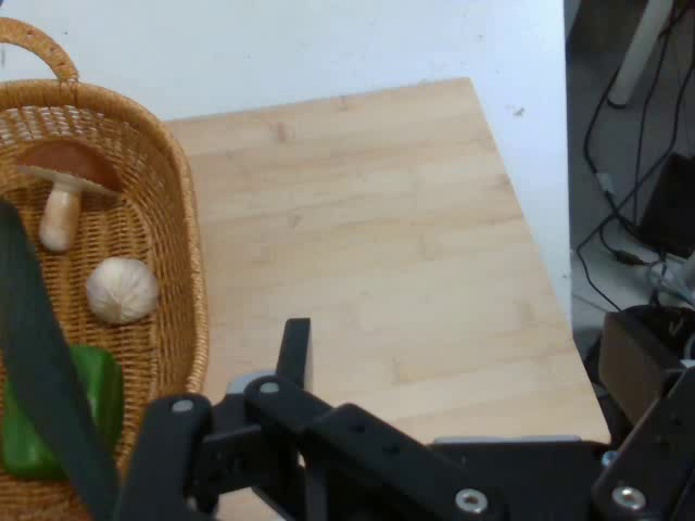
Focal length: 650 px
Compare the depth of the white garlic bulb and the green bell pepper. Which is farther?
The white garlic bulb
